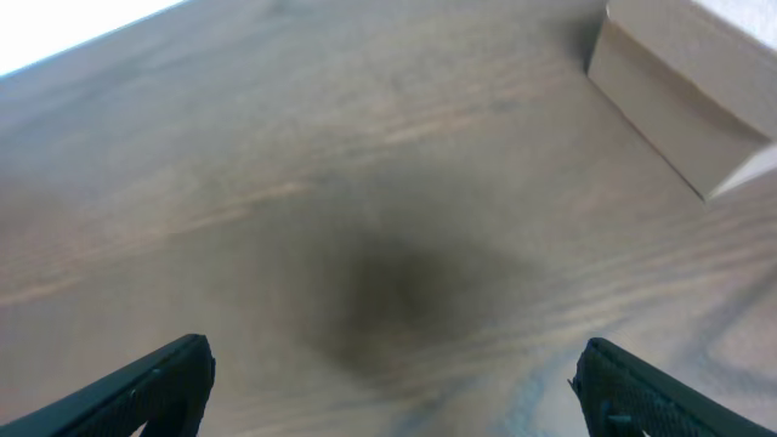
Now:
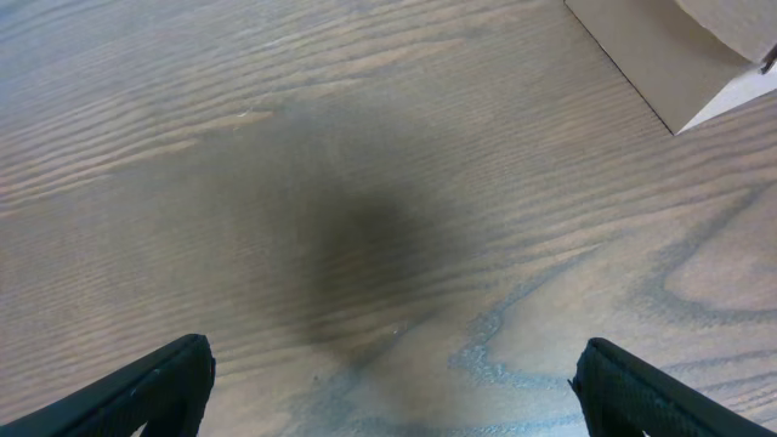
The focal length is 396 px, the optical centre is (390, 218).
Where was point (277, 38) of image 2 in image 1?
[320, 115]
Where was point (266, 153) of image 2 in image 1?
[311, 221]
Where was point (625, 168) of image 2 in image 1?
[658, 233]
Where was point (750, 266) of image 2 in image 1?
out of view
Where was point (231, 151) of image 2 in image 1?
[279, 219]
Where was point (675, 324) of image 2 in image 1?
[725, 395]
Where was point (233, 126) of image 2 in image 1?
[281, 196]
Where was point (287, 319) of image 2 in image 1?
[331, 383]
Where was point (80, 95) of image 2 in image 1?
[147, 169]
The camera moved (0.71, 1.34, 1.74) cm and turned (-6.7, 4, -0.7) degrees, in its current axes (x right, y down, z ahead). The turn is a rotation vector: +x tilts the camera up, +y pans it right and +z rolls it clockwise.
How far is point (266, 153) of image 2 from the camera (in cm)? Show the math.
Same point in image 1: (311, 221)
Lens distortion: small
With the camera's turn undone = (311, 221) rotated by (6.7, -4, 0.7) degrees = (281, 173)
Disparity in y = 173 - 153 = 20 px
Pixels from centre = 173 - 218 = -45 px
Depth = (focal length × move down - pixels from centre × move ahead) / disparity = (396 × 1.34 - (-45) × 1.74) / 20 = (530.64 - (-78.3)) / 20 = 608.94 / 20 = 30.4 cm
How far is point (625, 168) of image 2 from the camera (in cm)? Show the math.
Same point in image 1: (658, 233)
Lens distortion: small
With the camera's turn undone = (658, 233) rotated by (6.7, -4, 0.7) degrees = (620, 190)
Disparity in y = 190 - 168 = 22 px
Pixels from centre = 190 - 218 = -28 px
Depth = (focal length × move down - pixels from centre × move ahead) / disparity = (396 × 1.34 - (-28) × 1.74) / 22 = (530.64 - (-48.72)) / 22 = 579.36 / 22 = 26.3 cm
